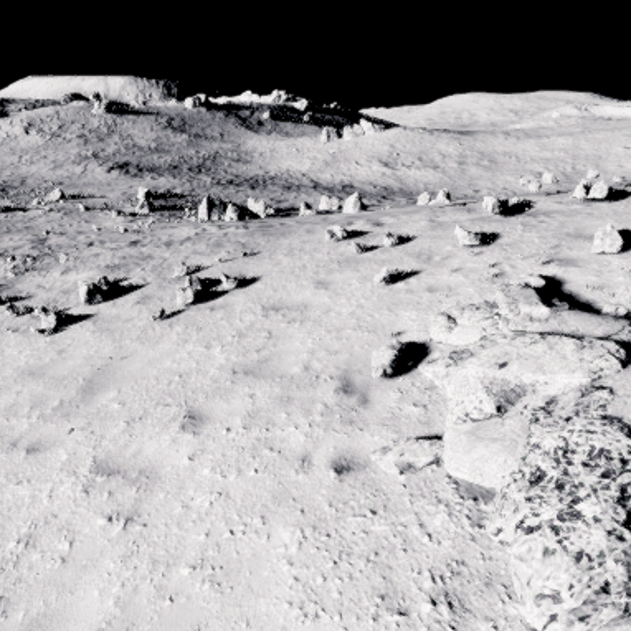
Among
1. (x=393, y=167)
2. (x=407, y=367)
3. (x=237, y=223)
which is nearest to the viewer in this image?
(x=407, y=367)

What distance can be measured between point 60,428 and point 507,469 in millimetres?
5785

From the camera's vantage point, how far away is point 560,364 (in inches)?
191

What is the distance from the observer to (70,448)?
21.8ft

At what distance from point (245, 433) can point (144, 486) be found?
3.84ft

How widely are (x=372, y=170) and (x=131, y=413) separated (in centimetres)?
6726

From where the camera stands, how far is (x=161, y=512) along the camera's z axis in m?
5.20

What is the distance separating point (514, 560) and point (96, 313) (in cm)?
1022

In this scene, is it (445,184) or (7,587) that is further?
(445,184)

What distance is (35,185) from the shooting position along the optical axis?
190ft

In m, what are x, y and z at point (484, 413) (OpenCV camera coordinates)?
(1.59, 0.92, 4.76)

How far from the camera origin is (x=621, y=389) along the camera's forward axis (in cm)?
437

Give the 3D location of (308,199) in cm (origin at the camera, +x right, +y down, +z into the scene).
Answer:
(-46, -1058, 5015)

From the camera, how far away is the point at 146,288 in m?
12.5

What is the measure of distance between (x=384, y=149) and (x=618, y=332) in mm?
77612

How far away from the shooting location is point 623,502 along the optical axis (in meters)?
3.39

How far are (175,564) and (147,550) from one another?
38cm

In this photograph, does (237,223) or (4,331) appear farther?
(237,223)

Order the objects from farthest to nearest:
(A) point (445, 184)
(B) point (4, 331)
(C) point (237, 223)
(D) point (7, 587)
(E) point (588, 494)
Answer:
(A) point (445, 184), (C) point (237, 223), (B) point (4, 331), (D) point (7, 587), (E) point (588, 494)

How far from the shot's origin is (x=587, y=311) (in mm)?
6511

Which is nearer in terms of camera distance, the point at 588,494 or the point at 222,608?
the point at 588,494

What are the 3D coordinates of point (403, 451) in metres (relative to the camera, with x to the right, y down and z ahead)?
(0.83, 1.27, 4.77)

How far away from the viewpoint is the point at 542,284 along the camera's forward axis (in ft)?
23.4
